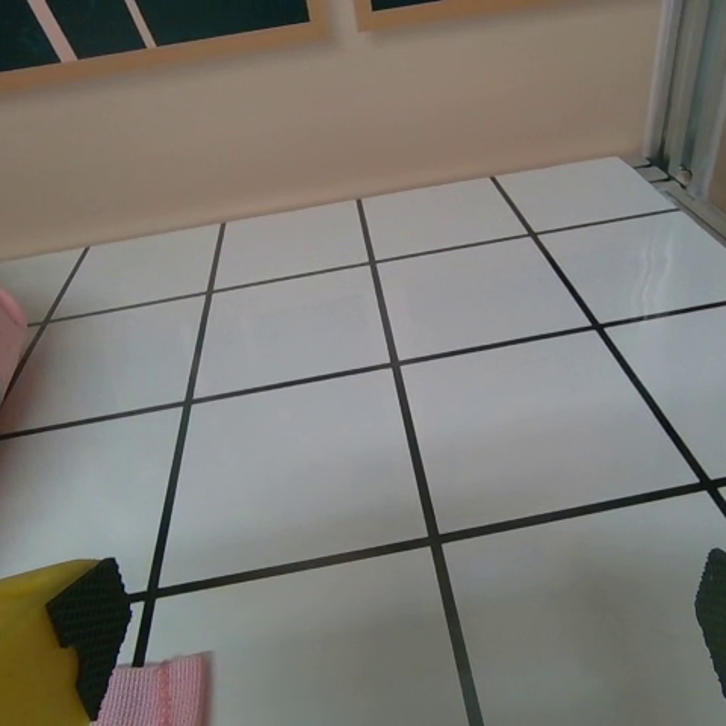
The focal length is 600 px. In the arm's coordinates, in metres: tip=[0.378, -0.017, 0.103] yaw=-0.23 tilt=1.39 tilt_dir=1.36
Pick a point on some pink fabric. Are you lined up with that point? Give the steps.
Pink fabric: pixel (162, 694)
Going straight down, the gripper lands: below the image
Offset right in the image ≈ -0.086 m
Offset up in the image ≈ 0.030 m
Image right, in the arm's axes = (cos(yaw), sin(yaw)) = (cos(-0.23), sin(-0.23)) = (0.974, -0.228)
Image up, in the arm's axes = (-sin(yaw), cos(yaw)) = (0.228, 0.974)
Move = offset right * image right + offset up * image up = -0.086 * (0.974, -0.228) + 0.030 * (0.228, 0.974) = (-0.077, 0.049) m
Goal = tip + move = (0.378, -0.017) + (-0.077, 0.049) = (0.301, 0.032) m
Length of the move = sqrt((-0.077)^2 + 0.049^2) = 0.091 m
Lined up (within 0.02 m)? 0.091 >= 0.02, so no
